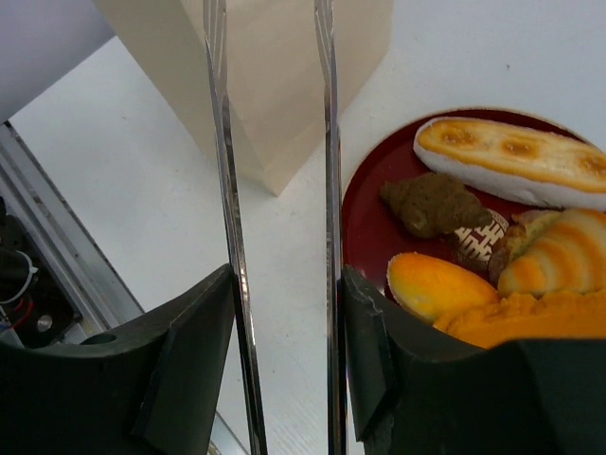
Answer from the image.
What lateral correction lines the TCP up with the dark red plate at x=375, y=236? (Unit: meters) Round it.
Right by 0.09 meters

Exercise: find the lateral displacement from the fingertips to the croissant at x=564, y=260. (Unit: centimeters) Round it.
Right by 22 centimeters

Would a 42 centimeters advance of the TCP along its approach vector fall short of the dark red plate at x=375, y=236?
No

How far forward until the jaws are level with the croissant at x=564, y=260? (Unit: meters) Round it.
0.10 meters

